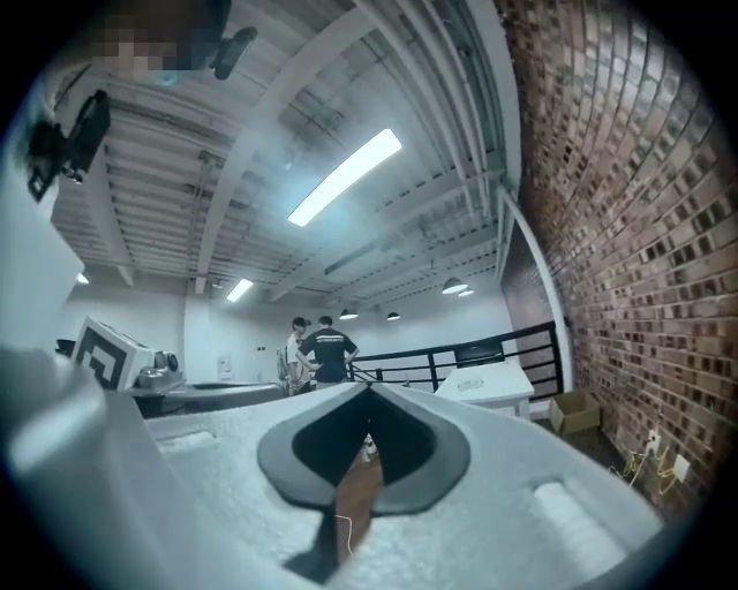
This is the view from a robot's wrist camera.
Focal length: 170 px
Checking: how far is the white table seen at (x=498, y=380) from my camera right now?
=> 0.95 meters
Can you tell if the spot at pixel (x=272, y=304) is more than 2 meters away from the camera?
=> yep
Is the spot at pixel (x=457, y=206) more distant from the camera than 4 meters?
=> nope
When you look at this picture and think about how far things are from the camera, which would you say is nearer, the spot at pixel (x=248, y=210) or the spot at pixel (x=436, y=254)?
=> the spot at pixel (x=248, y=210)
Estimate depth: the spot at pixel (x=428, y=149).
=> 1.56 meters
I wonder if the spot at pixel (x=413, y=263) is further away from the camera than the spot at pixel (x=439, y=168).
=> yep
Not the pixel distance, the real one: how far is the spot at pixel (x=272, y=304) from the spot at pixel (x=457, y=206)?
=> 5.14 meters
